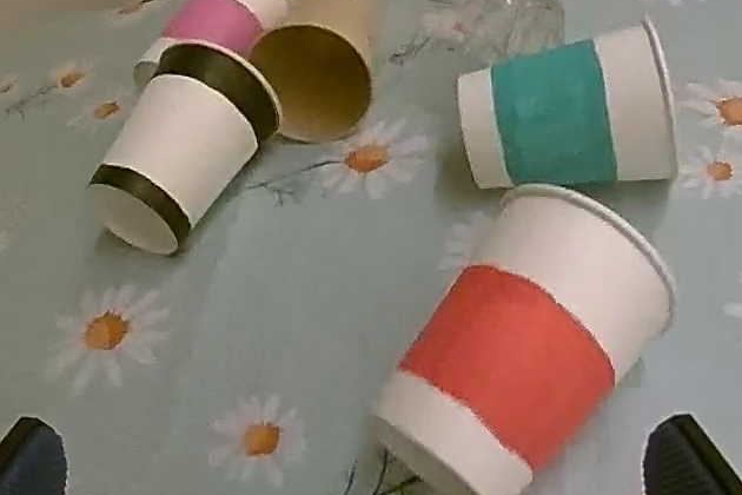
Operator: If this image were split down the middle into two tiles, which tile would hold the black-and-white cup near <204, 112>, right or left?
Robot: left
Operator: If your eyes travel up the frame, which of the pink cup near <237, 0> or the black-and-white cup near <204, 112> is the final one they meet?
Robot: the pink cup
